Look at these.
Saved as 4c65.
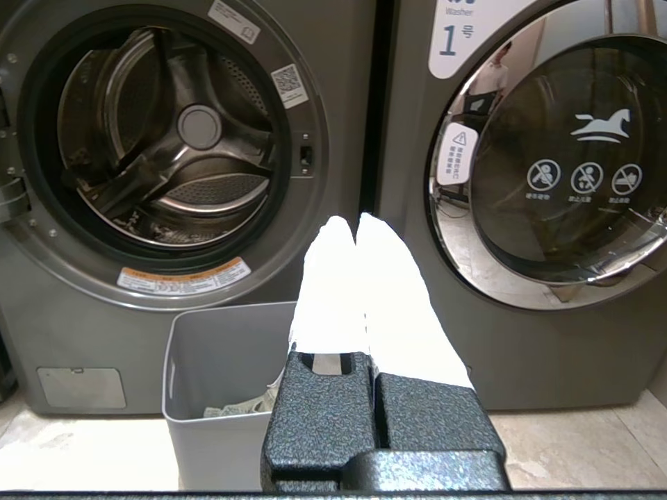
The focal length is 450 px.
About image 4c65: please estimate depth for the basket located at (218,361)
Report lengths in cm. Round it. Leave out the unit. 86
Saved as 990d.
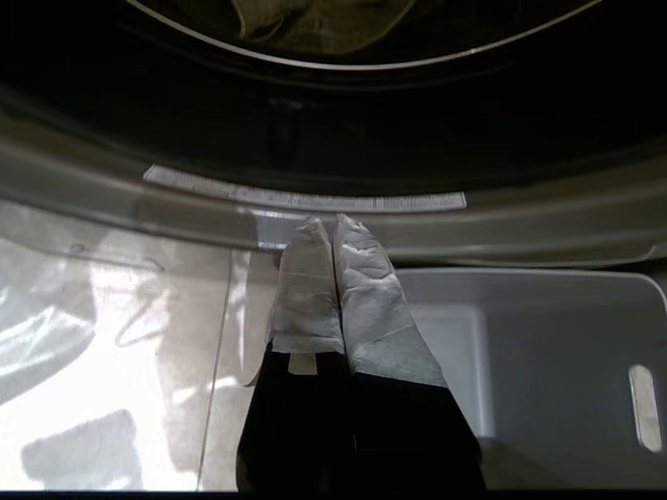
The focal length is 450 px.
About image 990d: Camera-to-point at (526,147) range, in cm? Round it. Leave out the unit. 29
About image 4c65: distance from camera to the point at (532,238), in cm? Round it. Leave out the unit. 83
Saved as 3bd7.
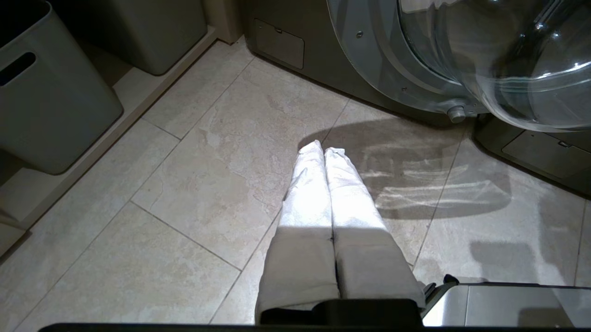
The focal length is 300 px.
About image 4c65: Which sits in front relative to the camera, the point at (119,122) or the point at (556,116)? point at (556,116)
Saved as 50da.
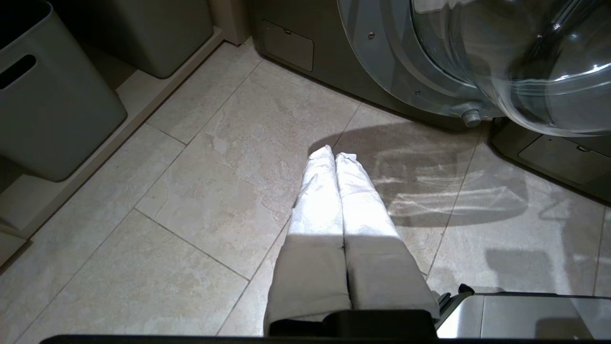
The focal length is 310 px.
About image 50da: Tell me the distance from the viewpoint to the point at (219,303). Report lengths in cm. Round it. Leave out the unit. 65
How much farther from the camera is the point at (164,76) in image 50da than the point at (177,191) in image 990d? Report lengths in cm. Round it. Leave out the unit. 51
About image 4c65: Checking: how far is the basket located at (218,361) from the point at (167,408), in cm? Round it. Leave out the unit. 24
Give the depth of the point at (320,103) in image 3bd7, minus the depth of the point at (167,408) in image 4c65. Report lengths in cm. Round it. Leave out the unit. 26
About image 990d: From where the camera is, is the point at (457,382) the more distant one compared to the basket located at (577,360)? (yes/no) yes
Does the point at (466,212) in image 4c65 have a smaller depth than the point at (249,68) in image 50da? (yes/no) yes
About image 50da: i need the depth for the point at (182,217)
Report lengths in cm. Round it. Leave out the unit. 73
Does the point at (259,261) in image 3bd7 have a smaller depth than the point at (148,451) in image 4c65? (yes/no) yes
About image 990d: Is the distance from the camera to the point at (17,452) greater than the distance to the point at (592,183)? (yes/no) yes
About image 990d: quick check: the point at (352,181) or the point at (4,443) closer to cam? point at (352,181)
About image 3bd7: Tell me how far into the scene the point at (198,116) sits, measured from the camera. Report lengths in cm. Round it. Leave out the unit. 86
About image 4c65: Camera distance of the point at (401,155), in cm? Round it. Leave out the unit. 75
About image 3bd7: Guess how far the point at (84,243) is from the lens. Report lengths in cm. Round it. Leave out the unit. 70
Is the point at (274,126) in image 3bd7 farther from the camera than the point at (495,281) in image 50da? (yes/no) yes
